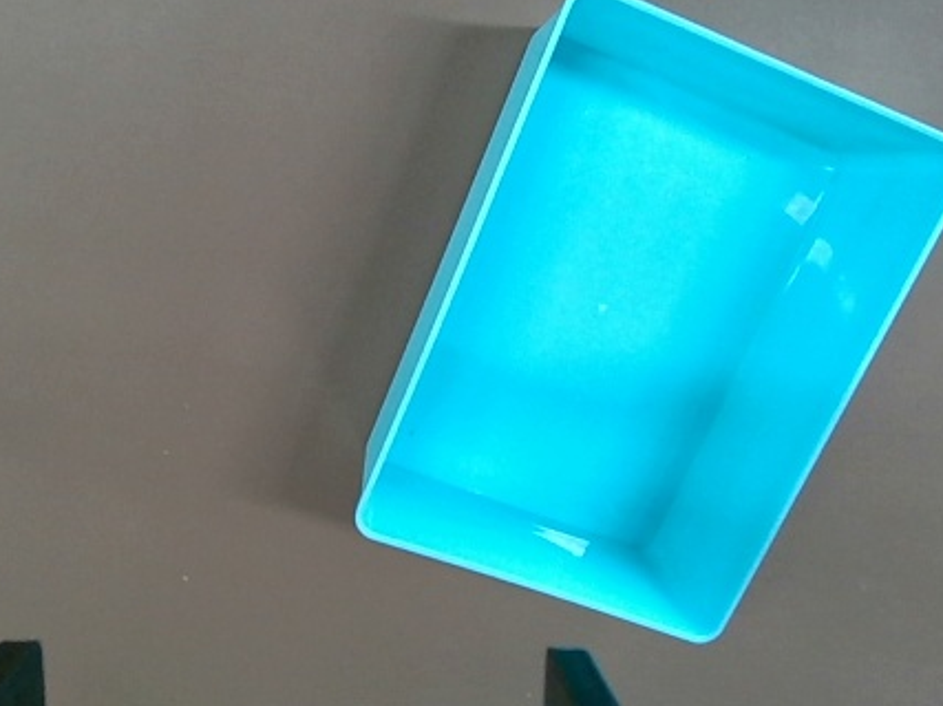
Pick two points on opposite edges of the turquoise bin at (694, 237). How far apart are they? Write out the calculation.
Physical size ~ 31.5 cm
Edge pixels: (541, 590), (772, 57)
Size in the image = sqrt((772 - 541)**2 + (590 - 57)**2) = 581 px
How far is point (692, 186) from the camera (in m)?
0.544
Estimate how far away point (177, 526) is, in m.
0.596
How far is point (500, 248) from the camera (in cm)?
55.2
